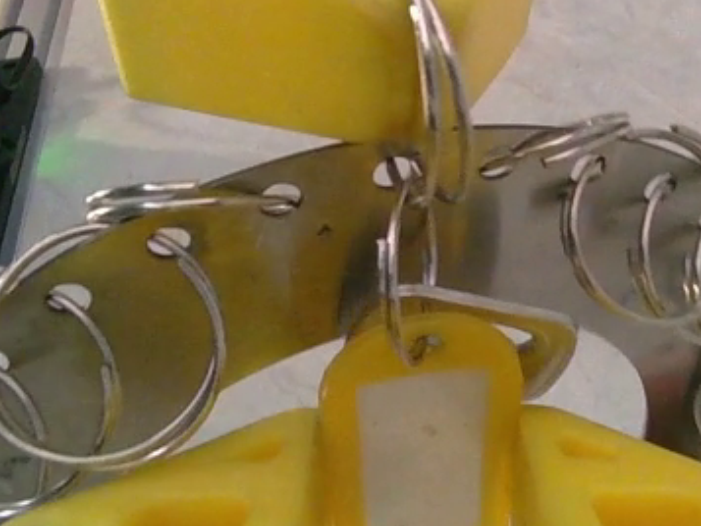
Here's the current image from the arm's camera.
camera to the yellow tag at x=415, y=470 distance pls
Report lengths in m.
0.086
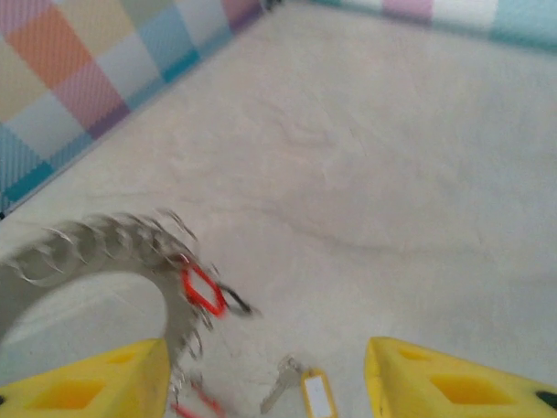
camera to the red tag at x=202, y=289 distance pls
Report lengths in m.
0.208
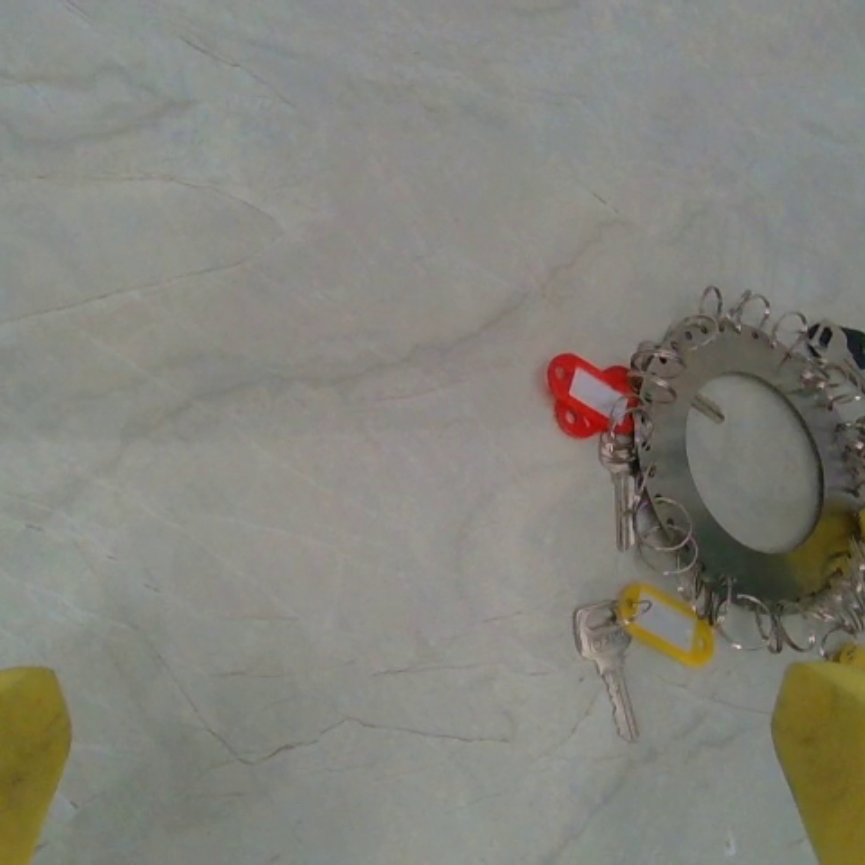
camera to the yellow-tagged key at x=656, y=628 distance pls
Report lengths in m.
0.281
